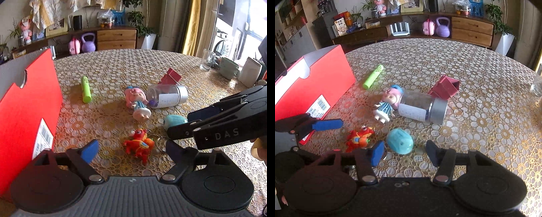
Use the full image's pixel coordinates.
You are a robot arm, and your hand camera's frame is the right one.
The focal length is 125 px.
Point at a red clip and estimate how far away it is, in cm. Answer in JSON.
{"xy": [445, 88], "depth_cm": 17.8}
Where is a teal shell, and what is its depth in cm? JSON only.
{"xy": [400, 141], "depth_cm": 15.6}
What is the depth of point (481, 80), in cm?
24.2
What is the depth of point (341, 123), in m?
0.20
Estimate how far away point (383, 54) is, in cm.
37.7
